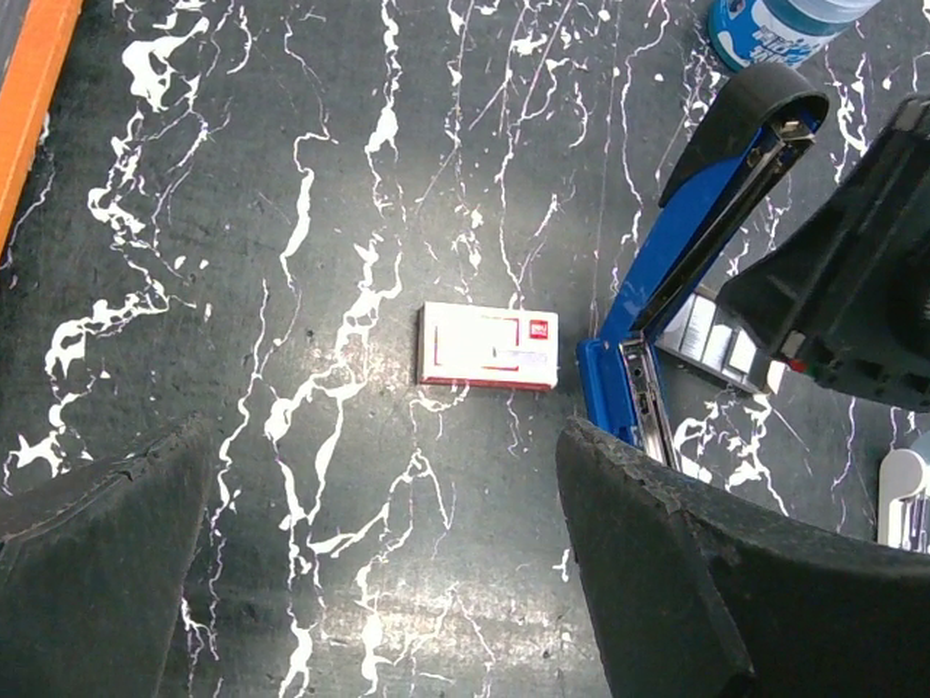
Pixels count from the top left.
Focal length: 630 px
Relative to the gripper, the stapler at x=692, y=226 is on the right.
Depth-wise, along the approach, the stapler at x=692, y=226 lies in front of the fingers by 108 mm.
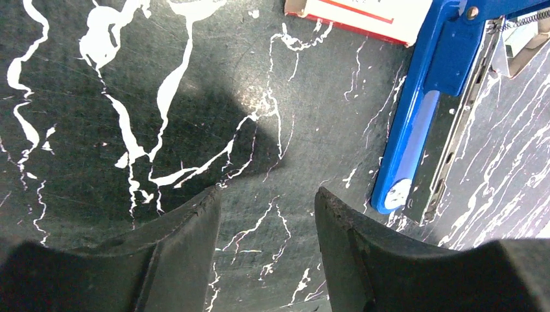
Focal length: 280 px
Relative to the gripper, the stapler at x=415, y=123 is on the right.
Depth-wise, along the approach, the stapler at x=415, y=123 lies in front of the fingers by 50 mm.
